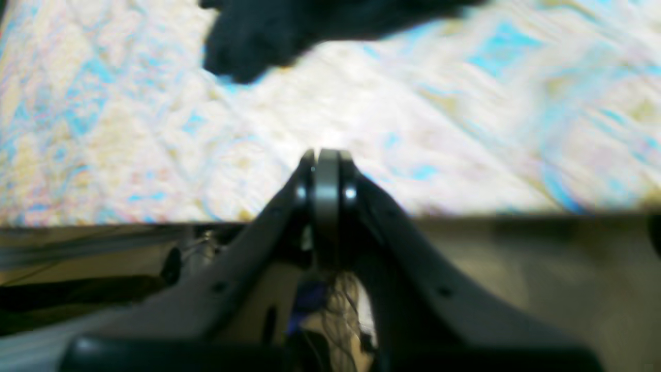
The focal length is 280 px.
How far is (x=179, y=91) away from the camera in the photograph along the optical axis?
26.9 centimetres

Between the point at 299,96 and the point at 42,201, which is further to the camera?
the point at 42,201

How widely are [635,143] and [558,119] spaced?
35 millimetres

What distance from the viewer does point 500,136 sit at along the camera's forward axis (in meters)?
0.162

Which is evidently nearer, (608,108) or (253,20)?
(608,108)

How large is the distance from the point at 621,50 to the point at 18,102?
0.678 meters

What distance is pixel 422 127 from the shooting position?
180 millimetres

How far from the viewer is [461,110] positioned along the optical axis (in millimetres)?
171

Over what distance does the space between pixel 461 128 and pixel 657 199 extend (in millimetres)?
96

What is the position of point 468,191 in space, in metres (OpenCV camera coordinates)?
(0.082, 0.003, 0.169)

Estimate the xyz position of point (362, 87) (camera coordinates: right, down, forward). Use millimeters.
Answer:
(22, -69, 196)

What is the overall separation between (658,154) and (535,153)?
5.1 cm

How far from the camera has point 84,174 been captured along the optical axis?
0.328 m

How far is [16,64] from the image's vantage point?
0.427 metres

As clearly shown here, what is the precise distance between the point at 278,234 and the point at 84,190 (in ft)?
1.217

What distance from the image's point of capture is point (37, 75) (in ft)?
1.279

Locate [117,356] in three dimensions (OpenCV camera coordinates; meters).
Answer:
(-0.028, 0.022, 0.036)

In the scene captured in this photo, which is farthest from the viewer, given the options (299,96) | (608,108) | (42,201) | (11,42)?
(11,42)

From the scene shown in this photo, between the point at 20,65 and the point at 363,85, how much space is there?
552 millimetres

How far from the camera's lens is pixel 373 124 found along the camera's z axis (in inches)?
7.56

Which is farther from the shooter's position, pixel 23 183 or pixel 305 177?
pixel 23 183

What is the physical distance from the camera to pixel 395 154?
7.34 inches

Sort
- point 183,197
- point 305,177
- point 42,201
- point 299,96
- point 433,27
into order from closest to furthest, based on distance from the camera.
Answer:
point 305,177
point 433,27
point 299,96
point 183,197
point 42,201
